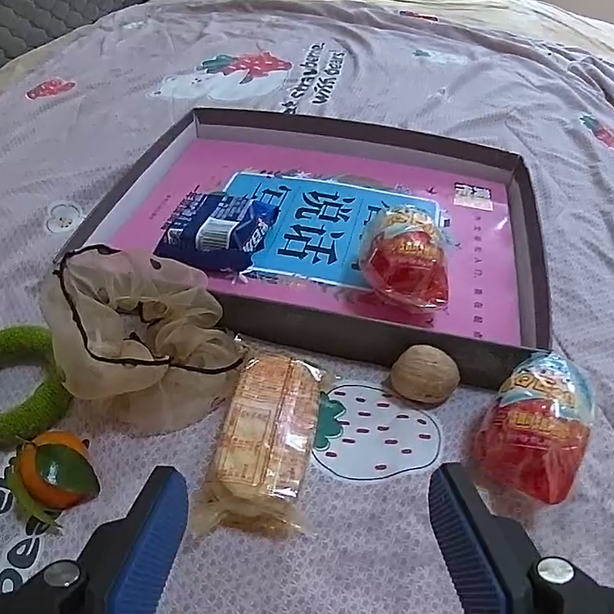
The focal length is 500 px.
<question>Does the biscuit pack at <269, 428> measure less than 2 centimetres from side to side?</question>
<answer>No</answer>
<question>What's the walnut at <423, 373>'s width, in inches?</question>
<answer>Maybe 1.4 inches.</answer>
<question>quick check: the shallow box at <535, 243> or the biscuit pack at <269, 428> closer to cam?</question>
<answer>the biscuit pack</answer>
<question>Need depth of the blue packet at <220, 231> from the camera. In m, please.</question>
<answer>0.299 metres from the camera.</answer>
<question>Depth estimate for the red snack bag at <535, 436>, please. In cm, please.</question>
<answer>That's 19.5 centimetres.</answer>
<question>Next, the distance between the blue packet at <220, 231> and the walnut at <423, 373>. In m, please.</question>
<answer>About 0.152 metres, straight-line.</answer>
